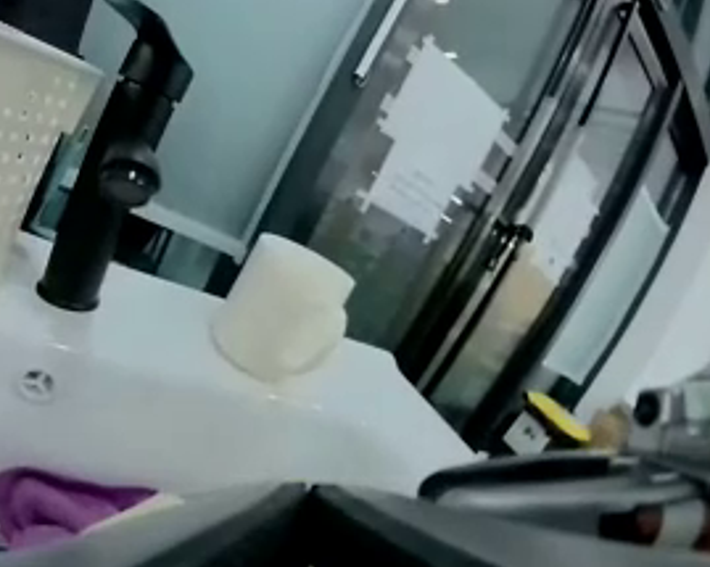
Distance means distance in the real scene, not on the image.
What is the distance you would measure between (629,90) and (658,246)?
1289 mm

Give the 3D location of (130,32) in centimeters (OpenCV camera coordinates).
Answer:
(-54.0, -63.2, 79.5)

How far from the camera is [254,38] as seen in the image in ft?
3.096

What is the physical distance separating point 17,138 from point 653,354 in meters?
3.183

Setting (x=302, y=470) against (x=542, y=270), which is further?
(x=542, y=270)

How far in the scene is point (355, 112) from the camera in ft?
3.646

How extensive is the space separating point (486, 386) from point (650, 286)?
4.959ft

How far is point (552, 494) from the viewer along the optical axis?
0.136m

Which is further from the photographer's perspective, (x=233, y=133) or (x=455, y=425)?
(x=455, y=425)

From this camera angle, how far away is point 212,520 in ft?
0.256

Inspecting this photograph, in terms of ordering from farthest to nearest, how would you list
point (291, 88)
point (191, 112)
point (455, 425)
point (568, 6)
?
point (455, 425) → point (568, 6) → point (291, 88) → point (191, 112)

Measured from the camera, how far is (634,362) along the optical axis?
2.467 m

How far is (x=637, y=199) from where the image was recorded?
2107 mm

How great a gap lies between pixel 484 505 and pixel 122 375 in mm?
214

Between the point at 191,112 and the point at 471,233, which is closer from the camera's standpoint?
the point at 191,112

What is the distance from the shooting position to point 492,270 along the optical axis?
5.351 feet

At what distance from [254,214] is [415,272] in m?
0.657

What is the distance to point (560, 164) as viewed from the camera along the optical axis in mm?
1561

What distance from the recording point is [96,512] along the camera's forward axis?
0.648ft

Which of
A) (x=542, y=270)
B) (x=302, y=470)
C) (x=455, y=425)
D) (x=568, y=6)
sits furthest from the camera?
(x=455, y=425)

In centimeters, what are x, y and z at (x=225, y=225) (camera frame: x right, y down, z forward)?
(-37.9, -17.4, 112.5)

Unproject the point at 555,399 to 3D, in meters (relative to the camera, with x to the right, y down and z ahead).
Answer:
(1.457, 0.827, 2.715)

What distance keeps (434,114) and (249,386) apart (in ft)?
3.973
